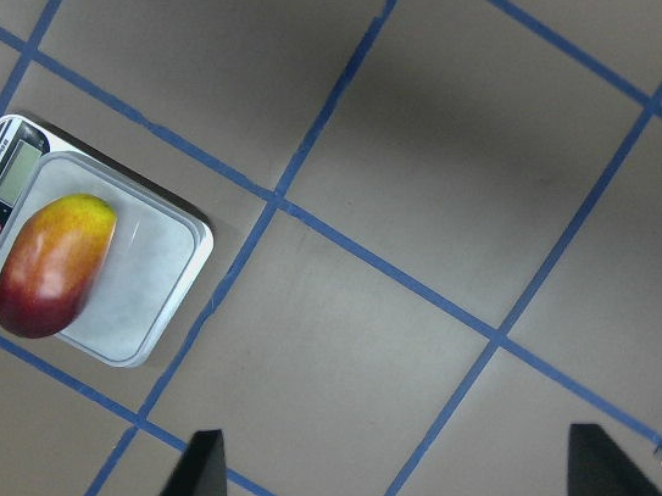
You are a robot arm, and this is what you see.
### Quick question, how long is the mango? [meters]
0.113 m.

### Guess how far the scale at (29, 162) is from the lens. [meters]
0.468 m.

### Estimate the distance between the camera and the mango. [meters]
0.403 m.

